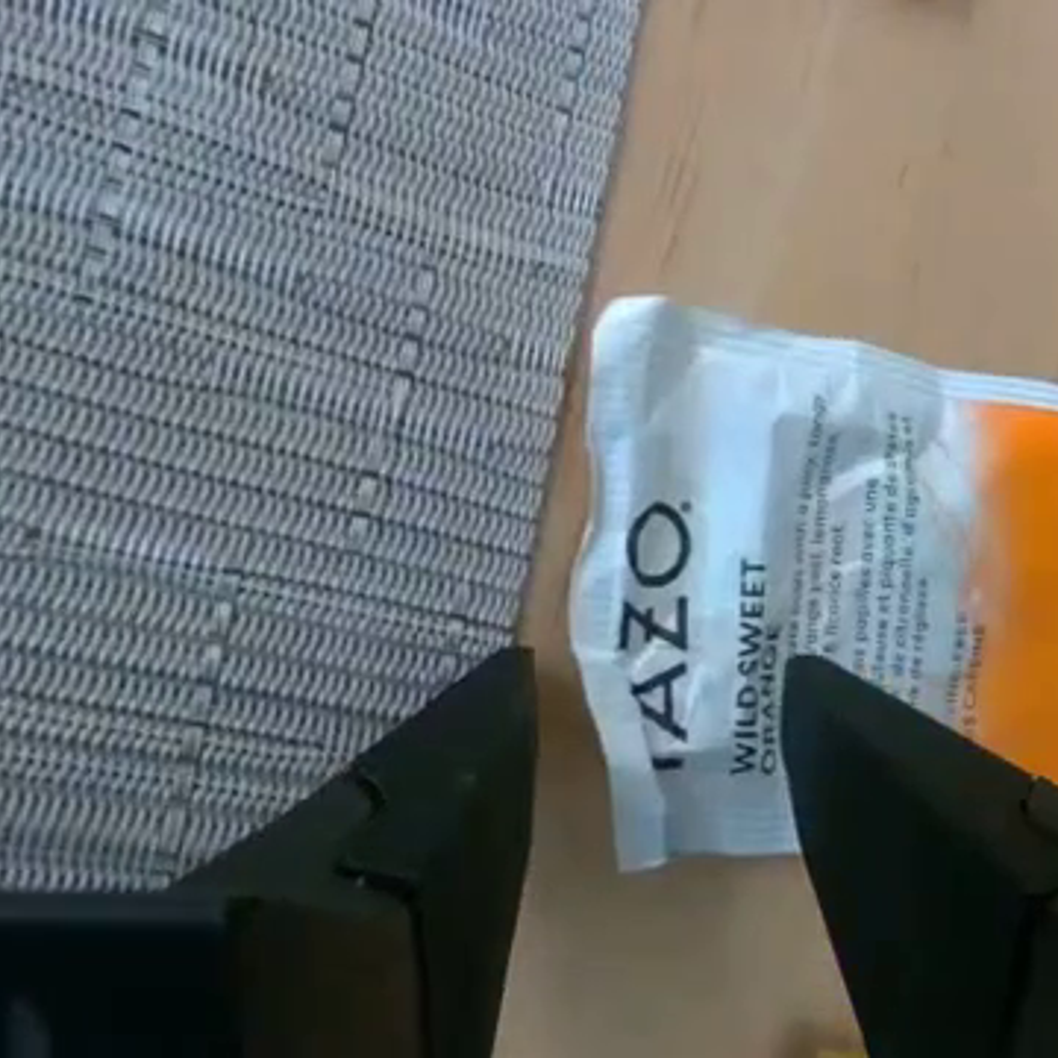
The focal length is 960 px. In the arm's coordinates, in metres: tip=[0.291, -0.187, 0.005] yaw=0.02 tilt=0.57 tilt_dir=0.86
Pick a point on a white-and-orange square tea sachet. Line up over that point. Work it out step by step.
White-and-orange square tea sachet: pixel (833, 615)
Spot straight below the gripper: (665, 702)
Gap right in the picture ~ 0.023 m
Gap up in the picture ~ 0.010 m
Picture right, in the arm's axes = (cos(yaw), sin(yaw)) = (cos(0.02), sin(0.02)) = (1.000, 0.020)
Picture up, in the arm's axes = (-sin(yaw), cos(yaw)) = (-0.020, 1.000)
Move = gap right * picture right + gap up * picture up = 0.023 * (1.000, 0.020) + 0.010 * (-0.020, 1.000) = (0.023, 0.010) m
Target = tip + move = (0.291, -0.187) + (0.023, 0.010) = (0.314, -0.177) m
Length of the move = sqrt(0.023**2 + 0.010**2) = 0.025 m
Lined up before the move (within 0.02 m)? 0.025 >= 0.02, so no
